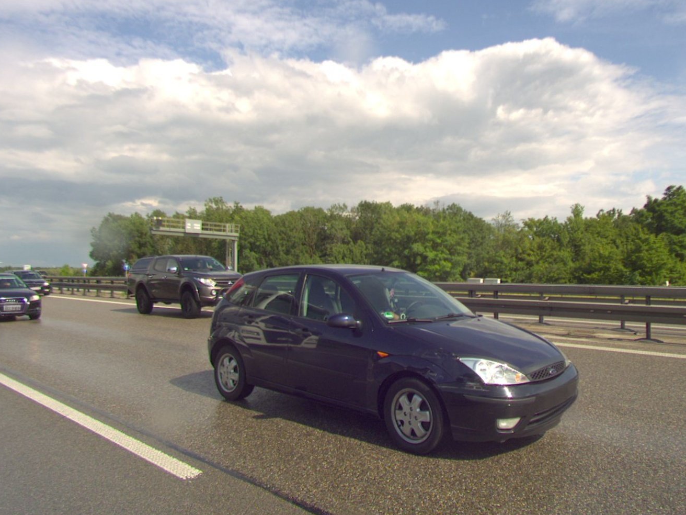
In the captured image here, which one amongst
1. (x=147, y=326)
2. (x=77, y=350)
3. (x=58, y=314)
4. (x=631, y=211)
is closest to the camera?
(x=77, y=350)

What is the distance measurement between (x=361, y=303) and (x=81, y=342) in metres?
7.66

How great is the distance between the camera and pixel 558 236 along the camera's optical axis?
193ft

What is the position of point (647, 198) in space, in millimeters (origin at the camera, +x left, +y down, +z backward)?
(-34367, -6486, -56012)

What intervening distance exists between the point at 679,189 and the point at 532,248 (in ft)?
56.9

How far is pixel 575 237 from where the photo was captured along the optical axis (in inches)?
2079

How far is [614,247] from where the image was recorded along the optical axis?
46054mm

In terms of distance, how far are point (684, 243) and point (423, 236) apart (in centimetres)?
2575

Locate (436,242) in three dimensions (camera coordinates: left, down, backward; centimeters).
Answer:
(-937, -144, -5140)

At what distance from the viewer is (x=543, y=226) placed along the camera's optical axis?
60.3 metres

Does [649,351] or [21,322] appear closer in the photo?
[649,351]

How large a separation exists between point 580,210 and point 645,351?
57.3 metres

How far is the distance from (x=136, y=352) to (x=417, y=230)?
45931 millimetres

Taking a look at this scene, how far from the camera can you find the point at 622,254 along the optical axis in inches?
1833

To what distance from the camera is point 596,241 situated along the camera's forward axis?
52.2 meters

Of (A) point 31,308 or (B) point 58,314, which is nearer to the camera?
(A) point 31,308

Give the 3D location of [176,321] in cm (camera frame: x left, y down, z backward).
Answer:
(458, 173, -1501)

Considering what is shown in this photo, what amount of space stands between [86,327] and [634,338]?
12995 millimetres

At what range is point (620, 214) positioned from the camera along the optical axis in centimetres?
5871

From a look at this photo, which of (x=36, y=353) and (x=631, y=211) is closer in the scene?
(x=36, y=353)

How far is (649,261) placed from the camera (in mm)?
42771

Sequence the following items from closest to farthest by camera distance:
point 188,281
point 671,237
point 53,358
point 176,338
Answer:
1. point 53,358
2. point 176,338
3. point 188,281
4. point 671,237

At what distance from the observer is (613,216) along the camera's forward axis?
190ft
